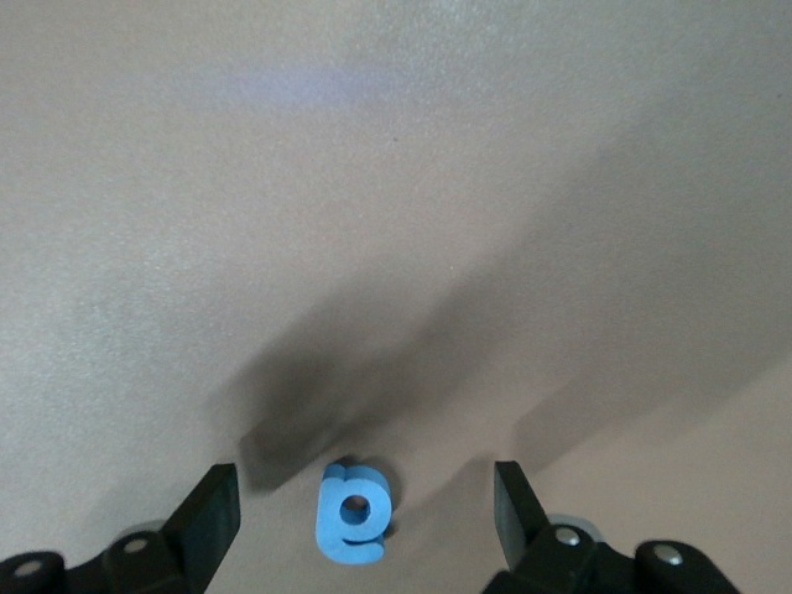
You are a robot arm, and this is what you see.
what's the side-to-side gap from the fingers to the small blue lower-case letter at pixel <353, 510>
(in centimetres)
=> Left by 0.4 centimeters.
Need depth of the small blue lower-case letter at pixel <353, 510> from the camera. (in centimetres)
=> 15.8 centimeters.
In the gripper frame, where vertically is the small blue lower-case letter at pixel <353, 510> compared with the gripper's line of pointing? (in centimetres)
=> Down by 1.0 centimeters.
